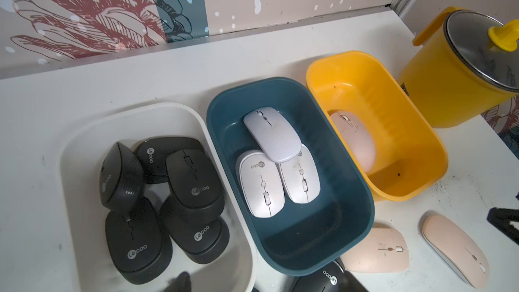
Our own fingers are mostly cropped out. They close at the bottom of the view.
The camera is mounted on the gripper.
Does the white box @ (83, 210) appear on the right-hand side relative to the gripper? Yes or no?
no
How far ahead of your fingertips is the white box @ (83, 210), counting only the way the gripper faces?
0.111 m
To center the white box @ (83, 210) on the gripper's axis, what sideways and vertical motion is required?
0.199 m to the left and 0.047 m down
